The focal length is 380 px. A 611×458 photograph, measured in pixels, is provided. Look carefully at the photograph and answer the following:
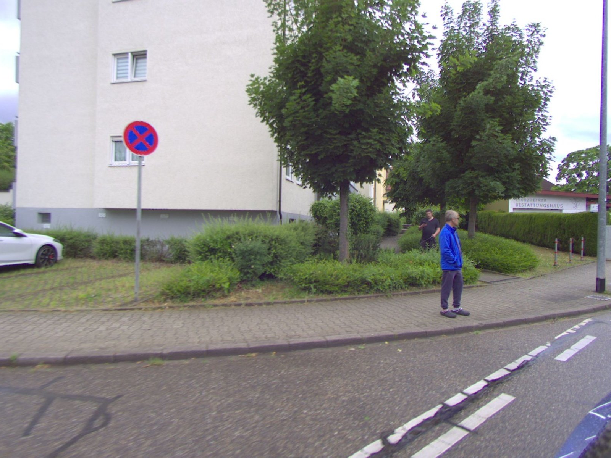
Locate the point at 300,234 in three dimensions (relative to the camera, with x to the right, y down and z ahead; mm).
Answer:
(-127, 118, 9041)

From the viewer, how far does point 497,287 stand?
883cm

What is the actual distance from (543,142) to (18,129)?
19.1m

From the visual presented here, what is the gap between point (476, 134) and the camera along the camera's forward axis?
12.2 meters

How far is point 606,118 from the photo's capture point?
8746mm

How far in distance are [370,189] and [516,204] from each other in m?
12.1

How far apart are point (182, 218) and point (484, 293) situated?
956cm

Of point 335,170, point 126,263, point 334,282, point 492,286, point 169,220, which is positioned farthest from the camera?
point 169,220

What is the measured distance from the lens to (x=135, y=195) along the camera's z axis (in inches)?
506

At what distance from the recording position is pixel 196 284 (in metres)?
6.59

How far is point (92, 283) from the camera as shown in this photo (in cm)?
843

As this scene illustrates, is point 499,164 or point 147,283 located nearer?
point 147,283

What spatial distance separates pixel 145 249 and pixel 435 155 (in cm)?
986

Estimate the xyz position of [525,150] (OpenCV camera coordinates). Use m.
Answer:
(6.74, -2.30, 11.76)

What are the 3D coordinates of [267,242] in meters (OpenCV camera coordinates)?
(-0.82, 0.29, 8.18)

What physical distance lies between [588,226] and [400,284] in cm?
1506

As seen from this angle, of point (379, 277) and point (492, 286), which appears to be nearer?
point (379, 277)

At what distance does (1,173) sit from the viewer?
22.2m

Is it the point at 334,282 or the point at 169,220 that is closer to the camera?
the point at 334,282

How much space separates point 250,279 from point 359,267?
93.1 inches

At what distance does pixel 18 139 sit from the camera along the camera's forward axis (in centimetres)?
1477

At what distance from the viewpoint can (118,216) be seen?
1365 centimetres

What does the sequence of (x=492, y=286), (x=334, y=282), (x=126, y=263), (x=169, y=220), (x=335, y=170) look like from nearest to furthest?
(x=334, y=282), (x=335, y=170), (x=492, y=286), (x=126, y=263), (x=169, y=220)
